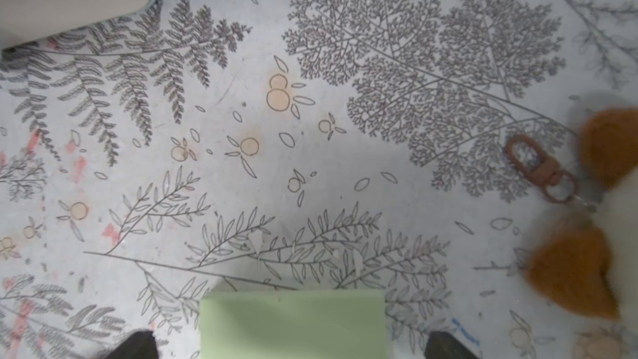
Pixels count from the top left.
<question>With x growing to the right, is centre_x minus the brown plush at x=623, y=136's x less than zero?
1) yes
2) no</question>
<answer>1</answer>
<question>Viewed in portrait after a clockwise quarter-turn, does the brown plush lie toward the top or bottom?
1) top
2) bottom</question>
<answer>2</answer>
